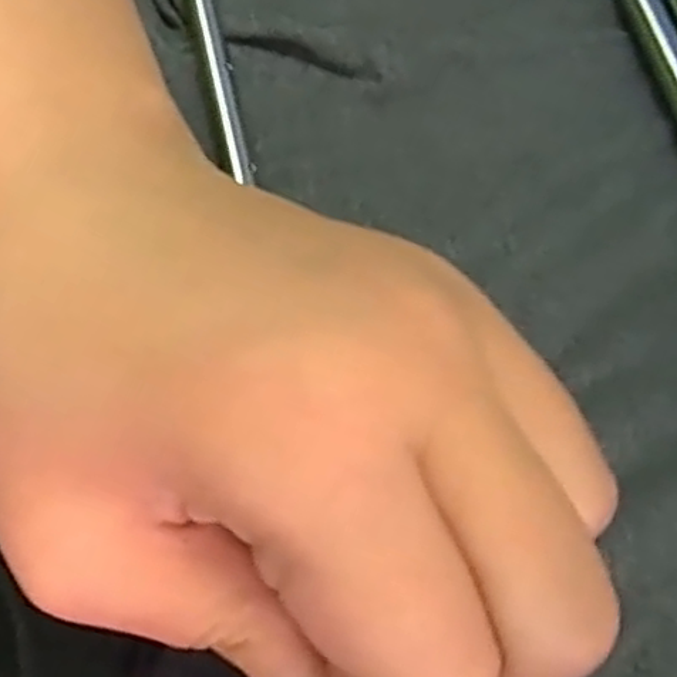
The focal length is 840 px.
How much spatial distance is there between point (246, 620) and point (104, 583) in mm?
21

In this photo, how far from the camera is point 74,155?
135mm

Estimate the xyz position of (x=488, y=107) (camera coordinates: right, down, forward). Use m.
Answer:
(0.035, -0.053, 0.189)

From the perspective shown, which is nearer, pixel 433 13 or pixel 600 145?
pixel 600 145

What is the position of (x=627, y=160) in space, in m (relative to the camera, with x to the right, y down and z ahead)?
(0.063, -0.039, 0.179)

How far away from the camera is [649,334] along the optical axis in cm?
16.2

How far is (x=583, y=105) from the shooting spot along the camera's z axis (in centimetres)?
18.5

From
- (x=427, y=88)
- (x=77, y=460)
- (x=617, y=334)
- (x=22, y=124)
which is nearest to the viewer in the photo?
(x=77, y=460)

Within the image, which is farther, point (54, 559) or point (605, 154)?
point (605, 154)

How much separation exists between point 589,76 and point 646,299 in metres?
0.059

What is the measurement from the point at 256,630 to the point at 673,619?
0.228 feet

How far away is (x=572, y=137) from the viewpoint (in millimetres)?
182

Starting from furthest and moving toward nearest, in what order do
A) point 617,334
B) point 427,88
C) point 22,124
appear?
1. point 427,88
2. point 617,334
3. point 22,124

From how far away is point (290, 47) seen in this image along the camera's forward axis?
20.0 cm

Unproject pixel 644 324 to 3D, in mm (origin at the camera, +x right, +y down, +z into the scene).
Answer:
(59, -3, 163)

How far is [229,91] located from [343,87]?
1.07 inches

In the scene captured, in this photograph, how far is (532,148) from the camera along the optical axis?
0.181 metres

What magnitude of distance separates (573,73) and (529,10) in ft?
0.073

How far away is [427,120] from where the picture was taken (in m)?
0.189

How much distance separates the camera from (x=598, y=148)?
0.179 m

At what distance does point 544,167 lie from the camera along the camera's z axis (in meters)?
0.177

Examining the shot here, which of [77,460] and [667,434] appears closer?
[77,460]

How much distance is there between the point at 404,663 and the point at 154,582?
0.135 feet
